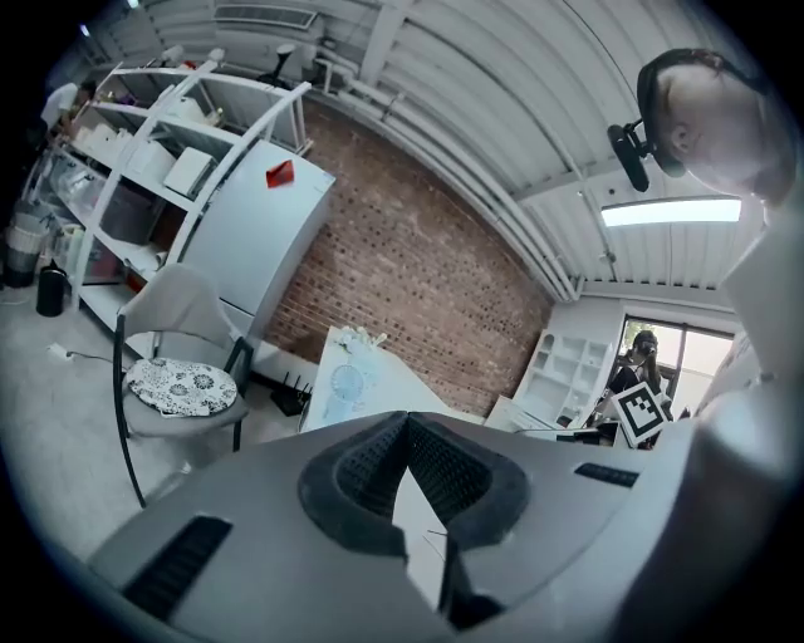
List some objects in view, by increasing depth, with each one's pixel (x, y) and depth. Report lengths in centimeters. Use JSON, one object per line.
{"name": "red paper", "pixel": [283, 173], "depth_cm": 73.5}
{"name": "white refrigerator", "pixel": [251, 239], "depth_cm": 74.8}
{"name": "white metal shelving unit", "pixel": [564, 376], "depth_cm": 206.4}

